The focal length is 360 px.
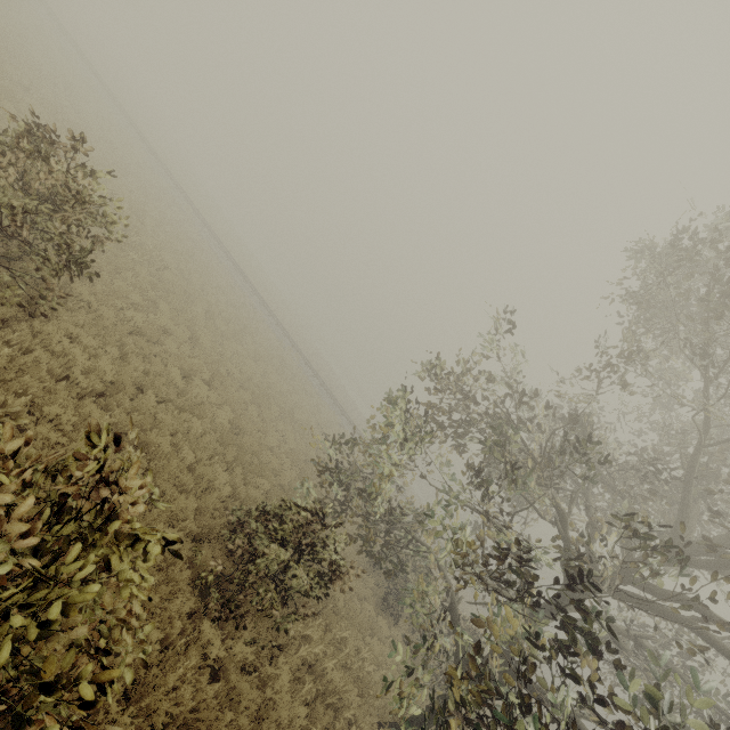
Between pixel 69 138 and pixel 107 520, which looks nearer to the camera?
pixel 107 520

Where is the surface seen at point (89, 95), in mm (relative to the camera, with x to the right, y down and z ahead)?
(-17700, -17333, 23453)

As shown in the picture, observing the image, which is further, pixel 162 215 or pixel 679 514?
pixel 162 215

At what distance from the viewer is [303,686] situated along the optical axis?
7.32 meters

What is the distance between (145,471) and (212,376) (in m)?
5.50

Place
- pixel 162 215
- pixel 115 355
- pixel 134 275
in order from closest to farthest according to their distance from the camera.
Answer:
pixel 115 355 → pixel 134 275 → pixel 162 215

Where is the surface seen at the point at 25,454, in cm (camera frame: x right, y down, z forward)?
(-301, 79, 323)

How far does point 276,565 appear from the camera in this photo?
687 centimetres

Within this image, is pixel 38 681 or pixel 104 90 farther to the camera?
pixel 104 90

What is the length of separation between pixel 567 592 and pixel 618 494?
344 centimetres

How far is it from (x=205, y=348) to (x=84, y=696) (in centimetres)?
1372

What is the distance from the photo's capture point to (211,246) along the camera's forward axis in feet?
92.6

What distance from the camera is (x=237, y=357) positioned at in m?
17.0

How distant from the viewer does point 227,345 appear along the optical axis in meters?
16.3

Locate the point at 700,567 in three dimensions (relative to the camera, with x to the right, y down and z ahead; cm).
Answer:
(751, 452, 816)

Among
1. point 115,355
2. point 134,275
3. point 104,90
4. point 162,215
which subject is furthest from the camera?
point 104,90

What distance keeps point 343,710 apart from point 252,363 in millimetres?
13525

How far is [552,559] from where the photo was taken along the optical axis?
240 inches

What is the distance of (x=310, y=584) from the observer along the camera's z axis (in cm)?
675

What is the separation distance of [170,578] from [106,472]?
5.08 meters

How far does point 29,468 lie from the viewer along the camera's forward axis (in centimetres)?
283

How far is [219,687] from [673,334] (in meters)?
13.2

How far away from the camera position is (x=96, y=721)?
4258 millimetres
